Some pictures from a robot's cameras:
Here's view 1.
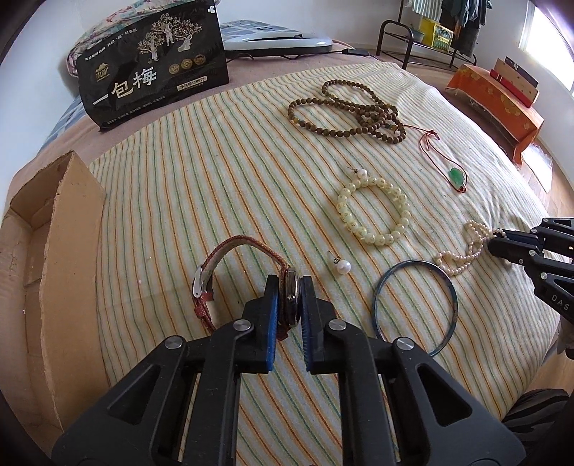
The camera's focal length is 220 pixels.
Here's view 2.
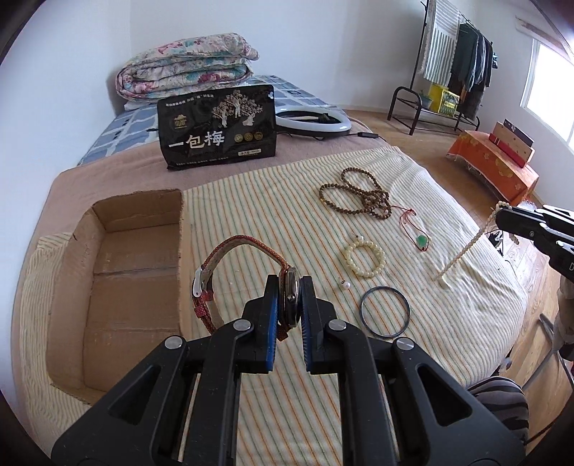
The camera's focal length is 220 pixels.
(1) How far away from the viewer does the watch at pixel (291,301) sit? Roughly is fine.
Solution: 4 inches
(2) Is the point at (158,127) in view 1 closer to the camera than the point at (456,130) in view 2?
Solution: yes
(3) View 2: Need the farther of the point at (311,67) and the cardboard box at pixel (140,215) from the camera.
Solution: the point at (311,67)
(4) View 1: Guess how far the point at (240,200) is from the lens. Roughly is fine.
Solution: 6 inches
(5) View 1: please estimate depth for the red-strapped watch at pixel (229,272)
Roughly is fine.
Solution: 5 inches
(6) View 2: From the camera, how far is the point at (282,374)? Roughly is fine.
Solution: 7 inches
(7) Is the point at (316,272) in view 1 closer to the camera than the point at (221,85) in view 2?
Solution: yes
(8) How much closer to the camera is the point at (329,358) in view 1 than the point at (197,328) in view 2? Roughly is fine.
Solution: 5 inches
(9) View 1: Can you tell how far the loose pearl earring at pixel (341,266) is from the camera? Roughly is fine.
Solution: 5 inches
